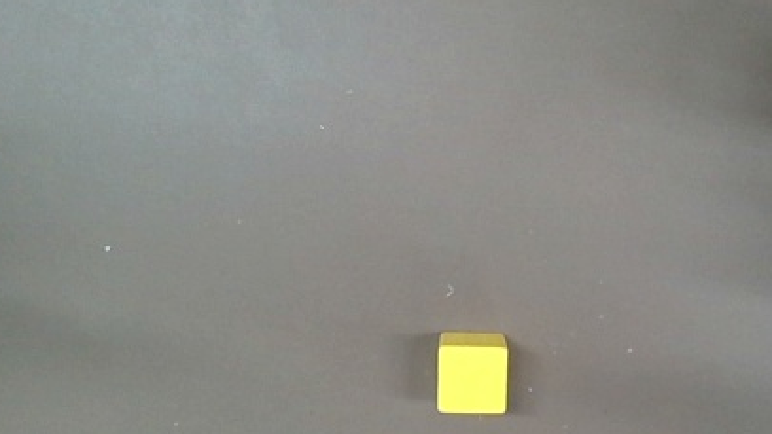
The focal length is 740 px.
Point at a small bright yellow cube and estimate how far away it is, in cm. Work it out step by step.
Location: (472, 362)
Endpoints: (438, 373), (506, 373)
Size in pixels = 506 - 438 = 68 px
Actual size ≈ 4.9 cm
Depth = focal length * actual size / size in pixels = 740 * 4.9 / 68 = 53.3 cm
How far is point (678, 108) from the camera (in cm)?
55.5
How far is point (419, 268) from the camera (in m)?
0.57
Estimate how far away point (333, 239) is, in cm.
56.6
